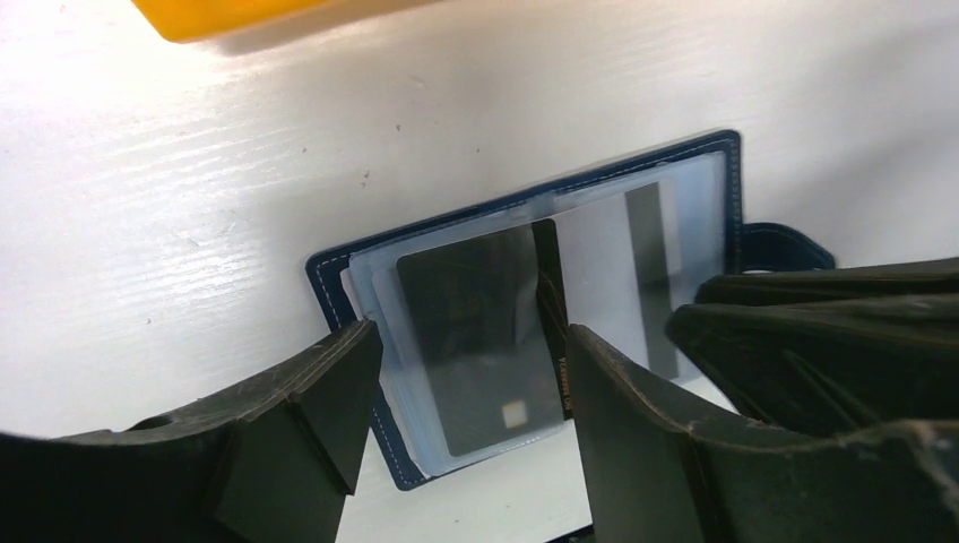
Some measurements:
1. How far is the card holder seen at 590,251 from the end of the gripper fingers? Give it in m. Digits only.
0.059
